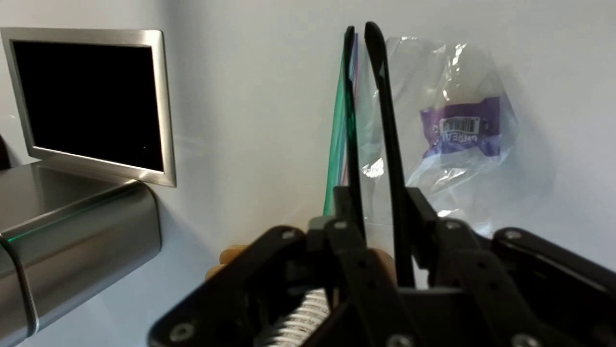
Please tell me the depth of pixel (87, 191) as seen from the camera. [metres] 0.442 m
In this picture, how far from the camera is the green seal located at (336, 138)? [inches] 13.1 in
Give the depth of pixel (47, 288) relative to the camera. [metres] 0.354 m
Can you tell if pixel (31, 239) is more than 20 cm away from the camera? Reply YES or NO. YES
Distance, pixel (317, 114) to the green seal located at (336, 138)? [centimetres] 3.7 cm
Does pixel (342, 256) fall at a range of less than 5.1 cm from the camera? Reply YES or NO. NO
